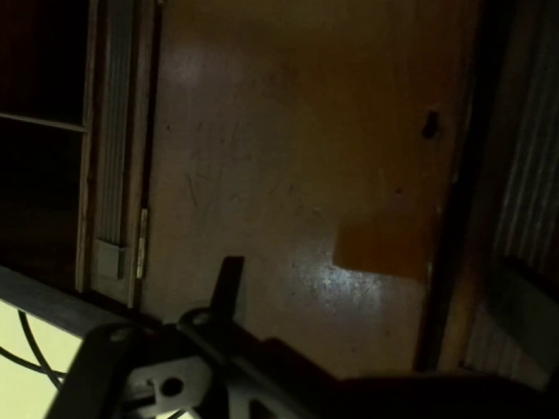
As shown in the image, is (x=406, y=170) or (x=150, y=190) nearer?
(x=406, y=170)

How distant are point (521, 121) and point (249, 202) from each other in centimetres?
10.9

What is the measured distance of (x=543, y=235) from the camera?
148 mm

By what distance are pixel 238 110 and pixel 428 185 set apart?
0.089 metres

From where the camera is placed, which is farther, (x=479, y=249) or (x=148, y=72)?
(x=148, y=72)

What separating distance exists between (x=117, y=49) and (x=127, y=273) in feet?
0.385

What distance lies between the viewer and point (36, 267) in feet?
1.000

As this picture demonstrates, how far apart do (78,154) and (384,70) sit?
0.505 m

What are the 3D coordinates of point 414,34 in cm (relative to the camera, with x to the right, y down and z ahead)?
(4.6, -6.0, 15.8)

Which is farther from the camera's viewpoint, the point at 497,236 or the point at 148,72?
the point at 148,72

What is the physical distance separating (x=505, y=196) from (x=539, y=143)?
1.9cm

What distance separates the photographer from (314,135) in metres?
0.182

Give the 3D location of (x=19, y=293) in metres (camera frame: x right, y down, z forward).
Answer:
(-0.161, 0.052, 0.287)

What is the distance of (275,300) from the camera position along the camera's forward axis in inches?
7.89

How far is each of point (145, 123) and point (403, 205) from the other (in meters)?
0.137

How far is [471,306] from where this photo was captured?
0.161 m

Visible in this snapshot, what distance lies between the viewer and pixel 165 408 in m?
0.114

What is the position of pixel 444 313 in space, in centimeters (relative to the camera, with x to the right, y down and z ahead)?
(6.0, 3.8, 16.6)

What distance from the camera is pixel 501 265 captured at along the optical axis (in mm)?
153

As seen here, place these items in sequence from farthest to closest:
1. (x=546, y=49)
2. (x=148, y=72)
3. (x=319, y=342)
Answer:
(x=148, y=72)
(x=319, y=342)
(x=546, y=49)

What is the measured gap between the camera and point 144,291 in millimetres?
246

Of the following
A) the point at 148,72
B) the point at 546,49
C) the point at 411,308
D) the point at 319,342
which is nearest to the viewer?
the point at 546,49

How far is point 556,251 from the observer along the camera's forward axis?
0.483 feet
